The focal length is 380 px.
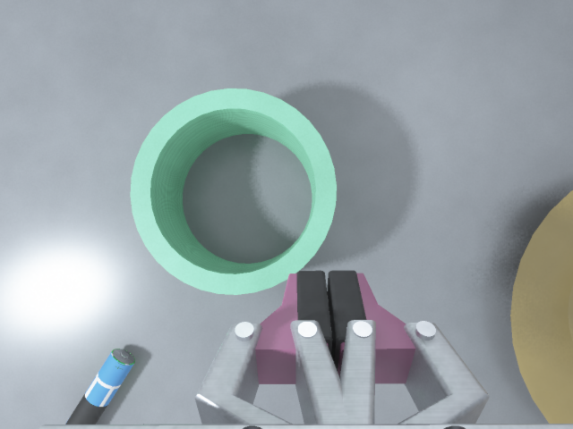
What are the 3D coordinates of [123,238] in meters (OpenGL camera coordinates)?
(-0.096, -0.014, -0.221)

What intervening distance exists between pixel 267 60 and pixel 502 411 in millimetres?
242

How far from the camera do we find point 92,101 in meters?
0.22

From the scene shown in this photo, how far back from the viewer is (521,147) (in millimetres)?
215

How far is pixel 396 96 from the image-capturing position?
0.22 metres

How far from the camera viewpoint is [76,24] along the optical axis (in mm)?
226

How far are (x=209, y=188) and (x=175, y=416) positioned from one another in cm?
13.4

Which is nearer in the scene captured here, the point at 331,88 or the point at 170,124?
the point at 170,124

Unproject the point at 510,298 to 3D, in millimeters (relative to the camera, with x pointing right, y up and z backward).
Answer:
(127, -47, -213)

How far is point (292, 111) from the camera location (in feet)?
0.56

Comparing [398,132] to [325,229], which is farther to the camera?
[398,132]

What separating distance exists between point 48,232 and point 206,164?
4.01 inches

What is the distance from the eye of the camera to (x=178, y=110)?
0.17 meters

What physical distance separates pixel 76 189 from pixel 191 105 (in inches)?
3.97

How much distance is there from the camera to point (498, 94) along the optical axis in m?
0.22

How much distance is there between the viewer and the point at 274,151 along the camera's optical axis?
22.0 centimetres
